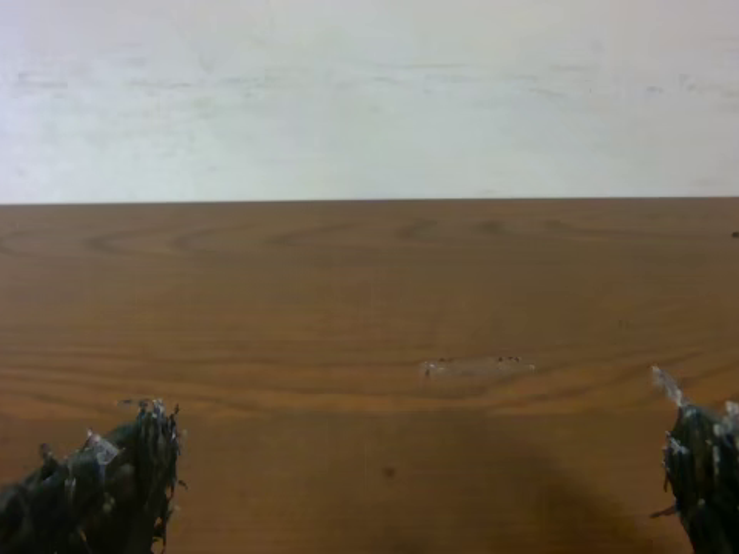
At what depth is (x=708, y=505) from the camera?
0.07 m

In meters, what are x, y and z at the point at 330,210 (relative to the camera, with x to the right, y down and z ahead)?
(-0.045, -0.080, 0.600)

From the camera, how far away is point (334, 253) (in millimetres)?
511

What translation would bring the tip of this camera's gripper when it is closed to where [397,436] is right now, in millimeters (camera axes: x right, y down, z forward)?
(11, 64, 215)

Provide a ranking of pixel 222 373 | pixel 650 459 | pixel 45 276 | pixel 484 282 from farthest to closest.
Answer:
pixel 45 276
pixel 484 282
pixel 222 373
pixel 650 459

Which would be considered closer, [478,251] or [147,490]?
[147,490]

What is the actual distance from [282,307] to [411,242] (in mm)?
161

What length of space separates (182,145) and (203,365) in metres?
0.33

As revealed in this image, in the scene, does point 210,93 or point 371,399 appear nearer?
point 371,399

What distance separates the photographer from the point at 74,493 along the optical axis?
0.08 metres

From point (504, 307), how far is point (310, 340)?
0.16 meters

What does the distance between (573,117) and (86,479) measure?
0.59 m

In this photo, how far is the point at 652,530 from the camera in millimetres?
247

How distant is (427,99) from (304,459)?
1.368 ft

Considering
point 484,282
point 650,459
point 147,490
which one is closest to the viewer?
point 147,490

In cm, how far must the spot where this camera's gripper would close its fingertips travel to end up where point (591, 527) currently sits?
21.3

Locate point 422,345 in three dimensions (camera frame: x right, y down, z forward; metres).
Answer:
(0.041, 0.052, 0.382)

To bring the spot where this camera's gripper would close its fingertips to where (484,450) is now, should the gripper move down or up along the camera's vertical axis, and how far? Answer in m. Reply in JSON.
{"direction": "down", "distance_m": 0.070}

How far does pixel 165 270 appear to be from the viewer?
0.50 m

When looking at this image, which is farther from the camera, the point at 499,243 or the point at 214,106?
the point at 214,106

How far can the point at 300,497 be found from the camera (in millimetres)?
278

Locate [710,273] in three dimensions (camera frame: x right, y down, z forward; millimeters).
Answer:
(324, -4, 448)

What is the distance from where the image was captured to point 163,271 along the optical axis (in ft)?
1.62

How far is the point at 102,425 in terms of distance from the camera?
0.33m

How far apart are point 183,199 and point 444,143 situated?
328mm

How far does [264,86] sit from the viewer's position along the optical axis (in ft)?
1.85

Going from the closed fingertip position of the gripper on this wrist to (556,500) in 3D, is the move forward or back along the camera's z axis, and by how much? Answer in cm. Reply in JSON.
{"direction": "forward", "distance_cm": 17.0}
